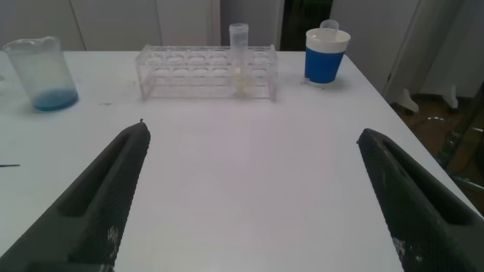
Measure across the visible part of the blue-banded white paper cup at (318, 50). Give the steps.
Physical span: about 6.8 cm
Edges: (306, 46), (341, 59)
Span in the image = sqrt((341 - 306)^2 + (59 - 46)^2) = 37 px
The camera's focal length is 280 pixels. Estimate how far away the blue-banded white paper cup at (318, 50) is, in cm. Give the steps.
Depth = focal length * physical span / span in the image = 280 * 6.8 / 37 = 51.5 cm
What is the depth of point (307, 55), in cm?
51.7
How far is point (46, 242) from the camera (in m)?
0.064
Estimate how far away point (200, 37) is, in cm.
114.5
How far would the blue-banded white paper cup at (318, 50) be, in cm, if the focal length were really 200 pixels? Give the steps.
Depth = focal length * physical span / span in the image = 200 * 6.8 / 37 = 36.8 cm
